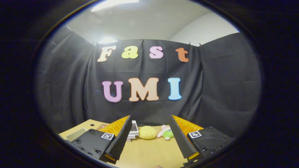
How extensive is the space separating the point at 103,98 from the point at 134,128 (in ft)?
2.214

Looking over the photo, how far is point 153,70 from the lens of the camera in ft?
3.306

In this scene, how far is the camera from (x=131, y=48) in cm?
102.5

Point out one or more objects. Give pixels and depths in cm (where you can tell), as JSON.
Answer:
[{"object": "wooden table", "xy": [149, 151]}, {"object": "yellow round plush", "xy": [148, 132], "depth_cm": 53.5}]

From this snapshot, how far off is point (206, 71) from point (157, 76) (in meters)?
0.786

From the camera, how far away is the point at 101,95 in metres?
0.907

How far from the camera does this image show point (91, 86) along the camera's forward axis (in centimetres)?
90.3

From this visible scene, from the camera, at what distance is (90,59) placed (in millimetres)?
912

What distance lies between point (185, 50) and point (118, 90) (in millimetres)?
1322

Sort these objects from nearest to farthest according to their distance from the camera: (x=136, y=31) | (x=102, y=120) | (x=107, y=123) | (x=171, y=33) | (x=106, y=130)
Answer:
(x=106, y=130), (x=107, y=123), (x=102, y=120), (x=136, y=31), (x=171, y=33)

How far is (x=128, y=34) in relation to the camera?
5.118 ft

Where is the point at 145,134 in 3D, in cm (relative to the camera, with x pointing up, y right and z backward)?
(-44.8, -5.4, -51.8)

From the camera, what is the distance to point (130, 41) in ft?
3.426

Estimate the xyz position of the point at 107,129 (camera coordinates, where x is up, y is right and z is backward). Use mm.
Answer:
(-74, -66, -84)

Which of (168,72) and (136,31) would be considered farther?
(136,31)

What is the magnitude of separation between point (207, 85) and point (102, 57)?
67.11 inches

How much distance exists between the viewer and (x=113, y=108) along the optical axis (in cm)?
90.3

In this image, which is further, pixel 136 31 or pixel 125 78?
pixel 136 31
